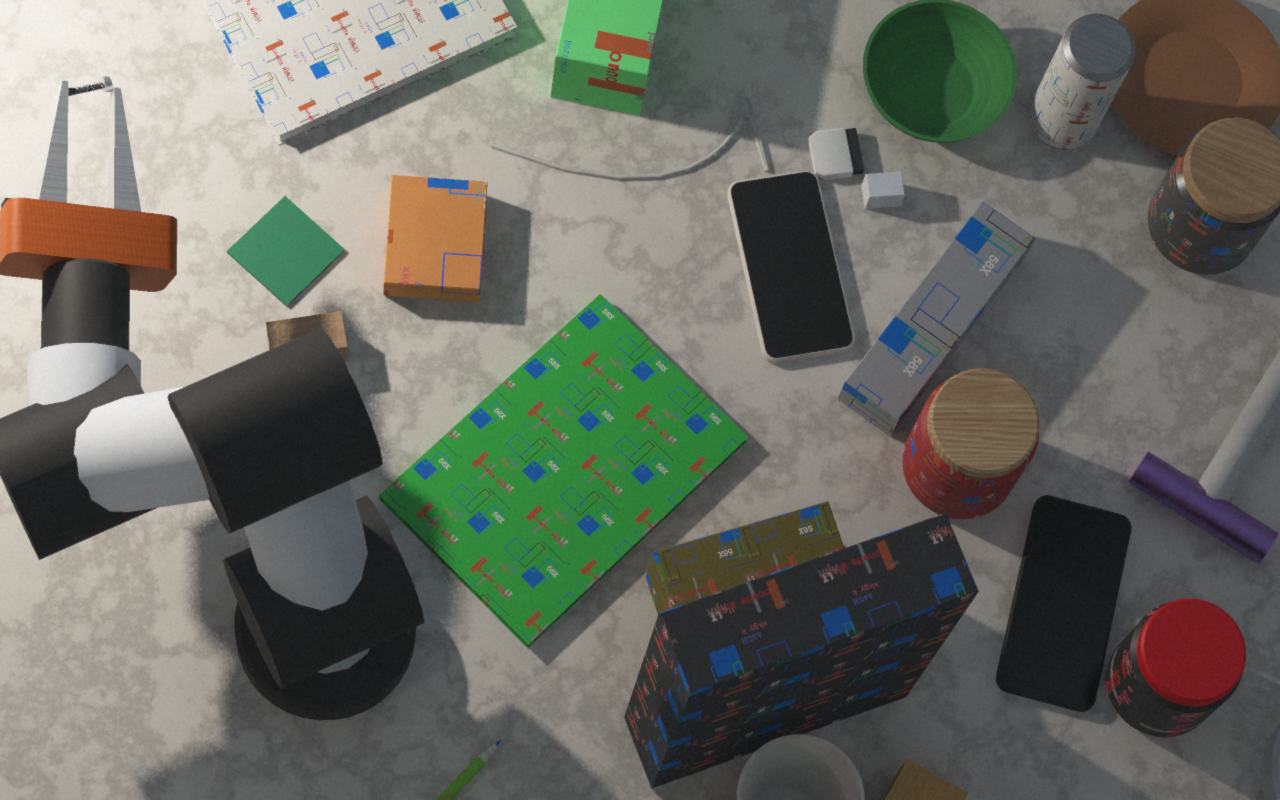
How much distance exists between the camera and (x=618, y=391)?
231.9 cm

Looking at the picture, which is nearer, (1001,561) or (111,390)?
(111,390)

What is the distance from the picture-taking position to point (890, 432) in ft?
7.634

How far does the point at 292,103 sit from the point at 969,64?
51.1 centimetres

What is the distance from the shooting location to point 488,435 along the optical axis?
2.301 meters

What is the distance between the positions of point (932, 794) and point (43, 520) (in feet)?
2.084

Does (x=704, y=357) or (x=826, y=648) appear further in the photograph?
(x=704, y=357)

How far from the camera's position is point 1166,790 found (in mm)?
2268

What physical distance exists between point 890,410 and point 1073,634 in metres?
0.206

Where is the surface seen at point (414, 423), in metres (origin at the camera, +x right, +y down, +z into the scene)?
(-0.162, 0.017, 2.310)

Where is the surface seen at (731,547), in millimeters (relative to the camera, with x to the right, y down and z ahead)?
(64, 102, 2226)

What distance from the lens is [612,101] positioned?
238.5 centimetres

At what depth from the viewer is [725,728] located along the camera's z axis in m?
2.123

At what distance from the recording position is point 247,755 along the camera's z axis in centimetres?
222.5

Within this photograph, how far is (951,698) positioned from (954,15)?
52.1 centimetres

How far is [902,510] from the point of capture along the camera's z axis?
7.607 feet
